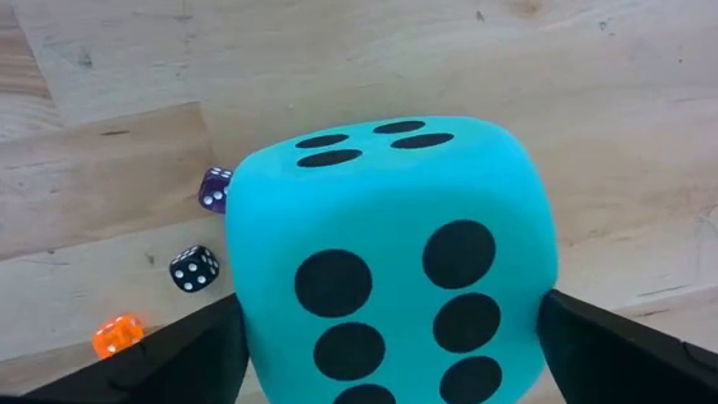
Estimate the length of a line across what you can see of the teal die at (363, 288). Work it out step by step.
Actual size ≈ 7.5 cm
Opposite edges: (245, 312), (557, 250)
Size in pixels = √((557 - 245)² + (312 - 250)²) = 318 px
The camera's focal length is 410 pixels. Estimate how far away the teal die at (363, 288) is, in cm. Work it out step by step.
Distance = focal length × actual size / size in pixels = 410 × 7.5 / 318 = 9.7 cm
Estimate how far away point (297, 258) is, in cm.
8.6
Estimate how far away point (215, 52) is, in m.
0.14
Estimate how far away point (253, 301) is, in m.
0.09
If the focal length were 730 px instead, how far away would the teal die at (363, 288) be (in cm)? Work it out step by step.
Distance = focal length × actual size / size in pixels = 730 × 7.5 / 318 = 17.2 cm
